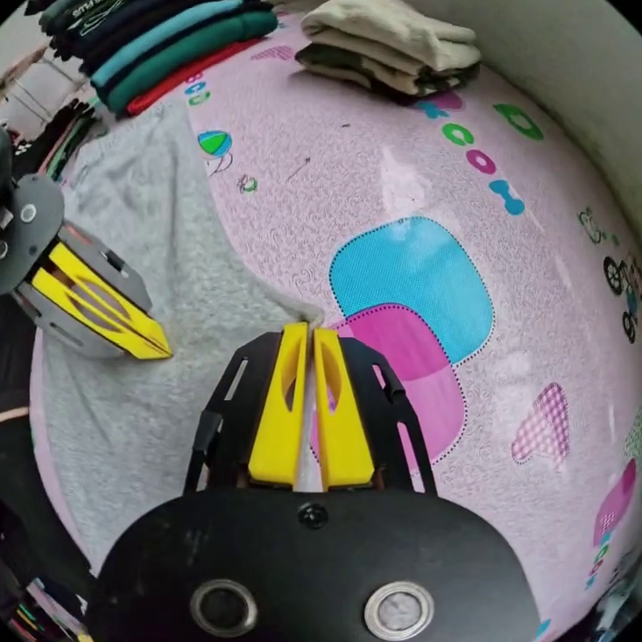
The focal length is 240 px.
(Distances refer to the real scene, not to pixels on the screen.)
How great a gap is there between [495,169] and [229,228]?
12.07 inches

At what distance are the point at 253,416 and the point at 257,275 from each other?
148 mm

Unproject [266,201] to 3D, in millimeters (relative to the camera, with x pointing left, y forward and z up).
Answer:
(53, 221, 117)

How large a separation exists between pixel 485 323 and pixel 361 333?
111 millimetres

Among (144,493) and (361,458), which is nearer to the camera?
(361,458)

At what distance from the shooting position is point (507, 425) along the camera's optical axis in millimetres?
167

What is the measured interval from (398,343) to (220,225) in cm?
19.2

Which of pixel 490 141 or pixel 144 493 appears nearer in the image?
pixel 144 493

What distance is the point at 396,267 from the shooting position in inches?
7.88

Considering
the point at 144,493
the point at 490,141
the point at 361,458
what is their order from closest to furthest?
the point at 361,458 → the point at 144,493 → the point at 490,141

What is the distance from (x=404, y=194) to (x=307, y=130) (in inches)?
5.67

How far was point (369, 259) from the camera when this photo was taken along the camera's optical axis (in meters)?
0.203

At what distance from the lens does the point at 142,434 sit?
0.578ft

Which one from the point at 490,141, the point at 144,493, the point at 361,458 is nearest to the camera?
the point at 361,458

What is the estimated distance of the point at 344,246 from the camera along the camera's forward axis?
8.12 inches

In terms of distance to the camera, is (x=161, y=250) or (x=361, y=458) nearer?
(x=361, y=458)

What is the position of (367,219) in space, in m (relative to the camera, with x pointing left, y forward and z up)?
(-0.043, 0.210, 0.092)

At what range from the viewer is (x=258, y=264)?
204 millimetres

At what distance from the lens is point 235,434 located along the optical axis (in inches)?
2.58

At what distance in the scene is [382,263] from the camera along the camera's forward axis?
202 millimetres

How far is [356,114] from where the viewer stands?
0.798 feet

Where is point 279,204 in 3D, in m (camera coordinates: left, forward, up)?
(0.039, 0.220, 0.112)

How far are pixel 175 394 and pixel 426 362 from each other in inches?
8.21
